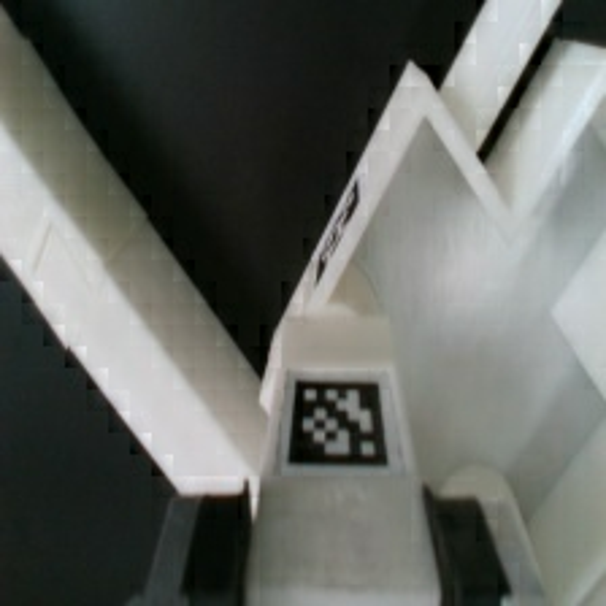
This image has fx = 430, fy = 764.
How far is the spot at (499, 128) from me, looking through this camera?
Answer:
13.8 centimeters.
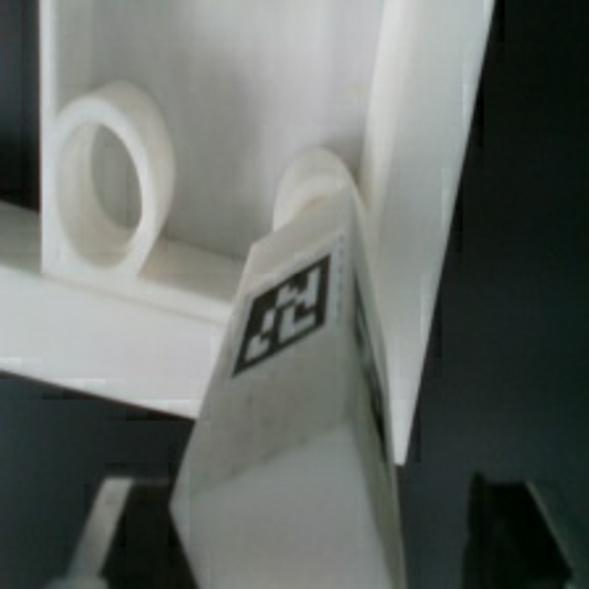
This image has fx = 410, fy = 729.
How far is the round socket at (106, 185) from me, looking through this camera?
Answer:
14.8 centimeters.
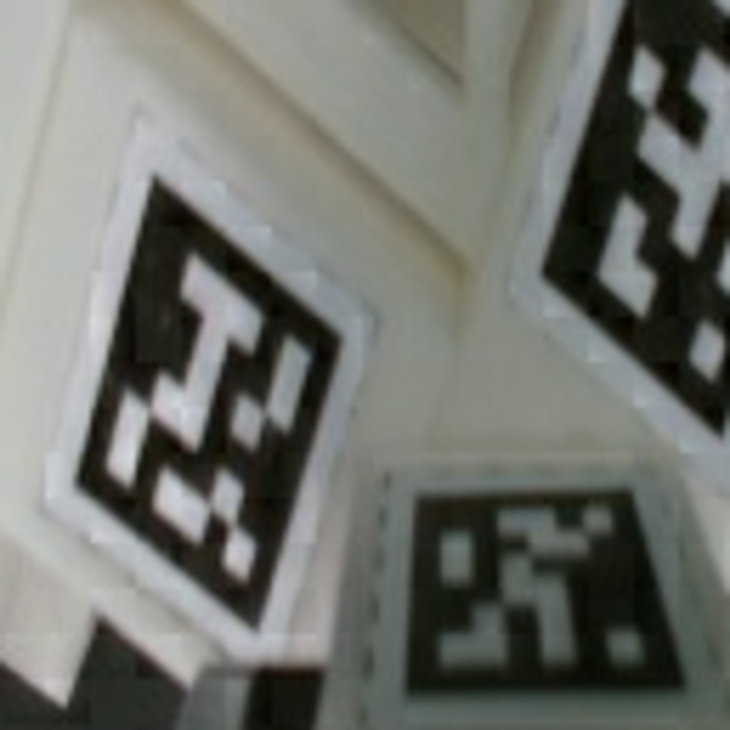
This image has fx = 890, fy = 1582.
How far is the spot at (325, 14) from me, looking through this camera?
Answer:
8.9 centimeters.
